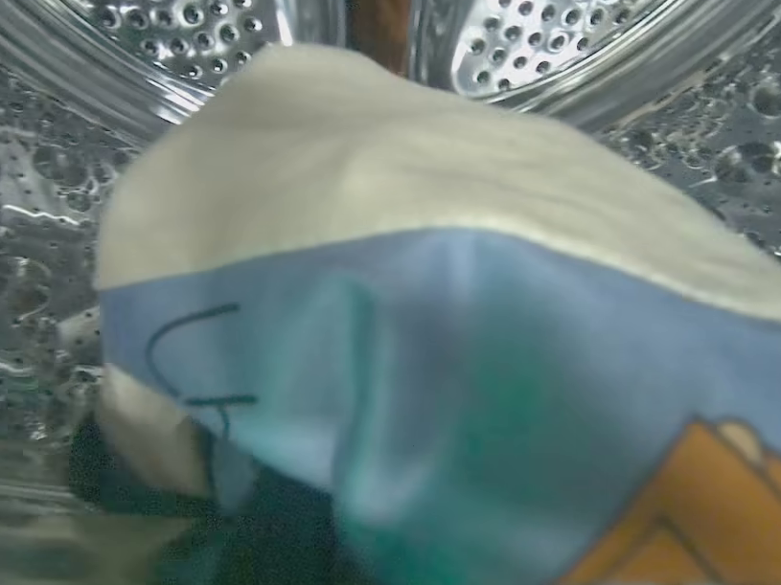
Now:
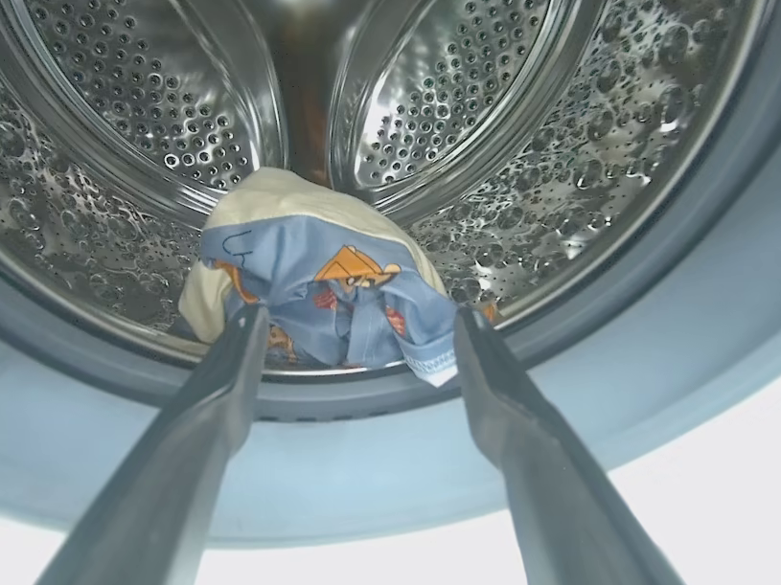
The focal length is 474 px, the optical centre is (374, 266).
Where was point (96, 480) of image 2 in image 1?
out of view
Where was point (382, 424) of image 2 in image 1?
out of view
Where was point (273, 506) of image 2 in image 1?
out of view
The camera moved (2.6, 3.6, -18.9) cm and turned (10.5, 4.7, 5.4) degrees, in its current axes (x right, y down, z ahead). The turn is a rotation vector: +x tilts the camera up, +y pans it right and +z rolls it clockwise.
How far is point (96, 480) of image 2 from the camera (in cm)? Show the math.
In image 1: out of view, so can't triangulate
Depth by eye: about 19.8 cm
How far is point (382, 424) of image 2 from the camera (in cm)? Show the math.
In image 1: out of view, so can't triangulate
Depth by eye: about 25.1 cm
